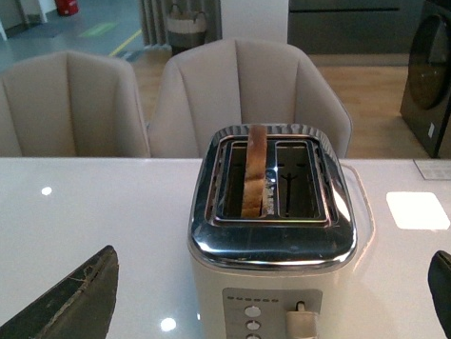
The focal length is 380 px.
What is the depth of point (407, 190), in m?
0.692
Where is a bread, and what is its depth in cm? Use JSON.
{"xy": [256, 172], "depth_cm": 36.5}
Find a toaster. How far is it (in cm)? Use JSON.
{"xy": [270, 269], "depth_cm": 30.4}
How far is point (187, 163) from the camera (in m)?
0.801
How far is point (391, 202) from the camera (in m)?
0.666
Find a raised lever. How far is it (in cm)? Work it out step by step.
Location: (300, 323)
Edges: (287, 324), (316, 324)
Size in pixels = 316 - 287 = 29 px
Actual size ≈ 2.5 cm
Depth = focal length × actual size / size in pixels = 380 × 2.5 / 29 = 32.8 cm
